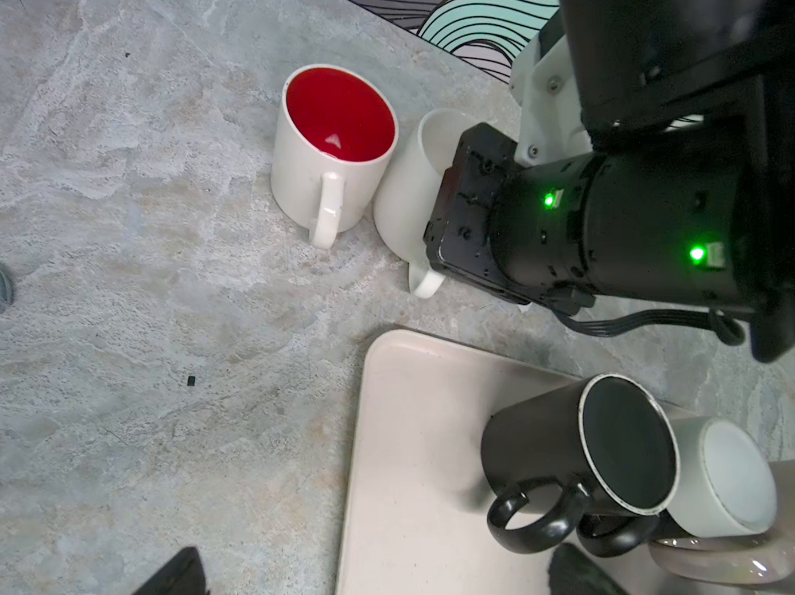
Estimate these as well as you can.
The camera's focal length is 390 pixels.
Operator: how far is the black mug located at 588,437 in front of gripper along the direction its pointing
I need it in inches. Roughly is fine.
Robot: 4 in.
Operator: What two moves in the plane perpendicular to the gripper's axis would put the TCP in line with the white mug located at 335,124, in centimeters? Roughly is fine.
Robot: Left 3 cm and up 9 cm.
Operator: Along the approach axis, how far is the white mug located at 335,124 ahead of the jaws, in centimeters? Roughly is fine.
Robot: 29 cm.
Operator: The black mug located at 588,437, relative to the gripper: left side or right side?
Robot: Right.
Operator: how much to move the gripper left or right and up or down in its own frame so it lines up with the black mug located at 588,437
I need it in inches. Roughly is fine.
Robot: Right 5 in and down 2 in.
